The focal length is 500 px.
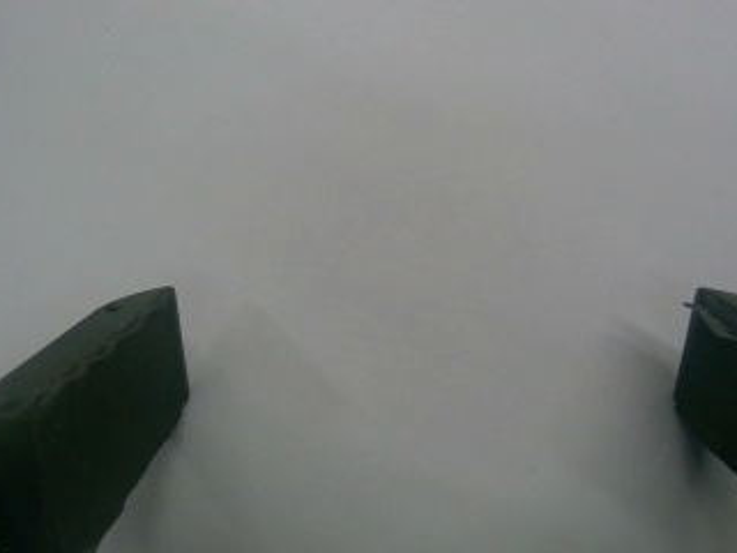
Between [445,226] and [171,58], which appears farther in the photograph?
[171,58]

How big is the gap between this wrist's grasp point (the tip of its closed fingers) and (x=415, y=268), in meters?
0.010

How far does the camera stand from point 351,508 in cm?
8.8

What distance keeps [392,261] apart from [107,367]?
60mm

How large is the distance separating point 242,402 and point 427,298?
0.041 m

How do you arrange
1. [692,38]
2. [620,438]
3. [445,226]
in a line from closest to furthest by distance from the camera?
[620,438] < [445,226] < [692,38]

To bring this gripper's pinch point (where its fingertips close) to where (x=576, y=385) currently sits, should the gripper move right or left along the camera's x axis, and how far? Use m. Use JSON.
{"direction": "right", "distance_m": 0.027}

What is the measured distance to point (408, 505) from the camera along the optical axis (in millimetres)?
87

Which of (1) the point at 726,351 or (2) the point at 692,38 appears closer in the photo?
(1) the point at 726,351

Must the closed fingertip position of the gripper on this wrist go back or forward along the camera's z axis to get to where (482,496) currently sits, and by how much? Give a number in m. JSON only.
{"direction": "back", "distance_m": 0.025}

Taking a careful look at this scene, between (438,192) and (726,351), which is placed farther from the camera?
(438,192)

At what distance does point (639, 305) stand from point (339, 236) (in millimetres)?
64

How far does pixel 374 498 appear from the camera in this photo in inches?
3.47

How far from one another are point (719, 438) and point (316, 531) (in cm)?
6.6

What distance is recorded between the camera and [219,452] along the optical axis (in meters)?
0.090

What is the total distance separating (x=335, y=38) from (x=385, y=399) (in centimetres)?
9.9

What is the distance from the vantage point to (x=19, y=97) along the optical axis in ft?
0.426

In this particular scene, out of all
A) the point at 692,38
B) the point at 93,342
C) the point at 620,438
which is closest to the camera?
the point at 93,342

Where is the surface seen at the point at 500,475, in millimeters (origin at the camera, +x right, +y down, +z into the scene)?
(24, 36, 89)

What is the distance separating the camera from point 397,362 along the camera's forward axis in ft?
0.322

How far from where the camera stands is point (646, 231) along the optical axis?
0.108 meters

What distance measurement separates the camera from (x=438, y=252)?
108 mm

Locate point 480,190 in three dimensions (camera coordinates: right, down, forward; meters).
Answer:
(0.026, -0.020, 0.114)

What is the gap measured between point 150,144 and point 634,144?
4.60 inches

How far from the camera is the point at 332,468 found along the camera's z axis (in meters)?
0.091

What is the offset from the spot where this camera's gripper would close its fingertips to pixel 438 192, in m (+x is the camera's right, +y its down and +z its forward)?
(0.003, -0.026, 0.002)

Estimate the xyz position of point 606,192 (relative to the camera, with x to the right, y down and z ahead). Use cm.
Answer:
(5.5, -1.9, 11.3)
